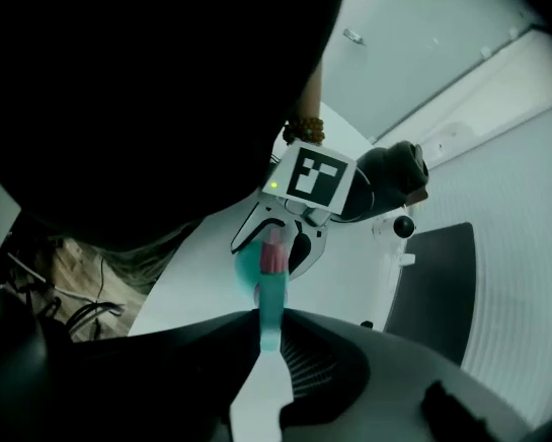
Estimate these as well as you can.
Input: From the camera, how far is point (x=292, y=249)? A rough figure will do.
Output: 0.24 m
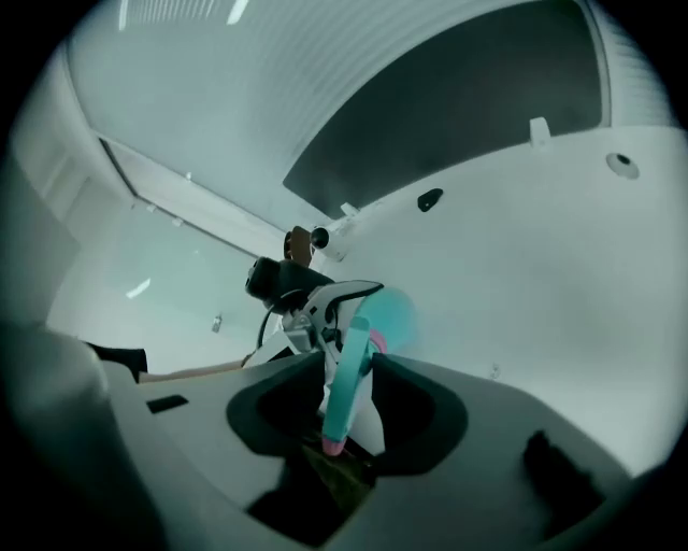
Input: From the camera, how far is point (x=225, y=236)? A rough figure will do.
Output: 1.20 m
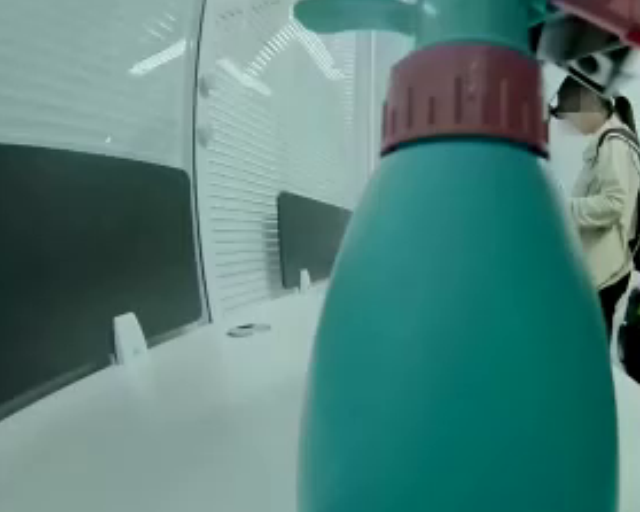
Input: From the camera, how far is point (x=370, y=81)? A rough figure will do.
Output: 1.50 m
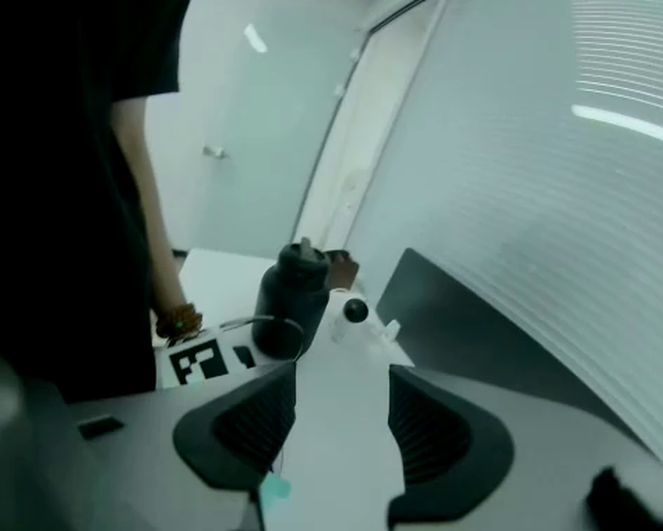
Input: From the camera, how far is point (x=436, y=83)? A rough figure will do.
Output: 0.52 m
